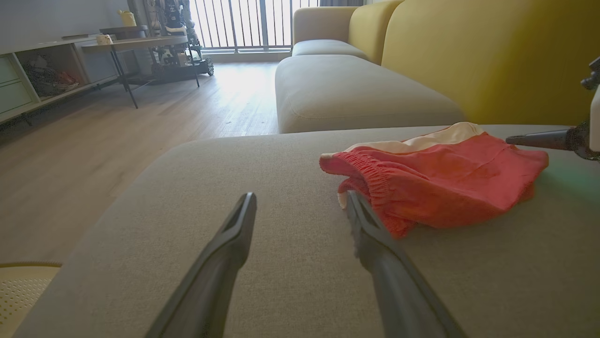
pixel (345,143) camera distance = 16.0 inches
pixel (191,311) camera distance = 2.2 inches
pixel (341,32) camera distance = 99.6 inches
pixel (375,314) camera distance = 7.0 inches
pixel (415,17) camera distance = 42.7 inches
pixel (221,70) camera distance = 117.3 inches
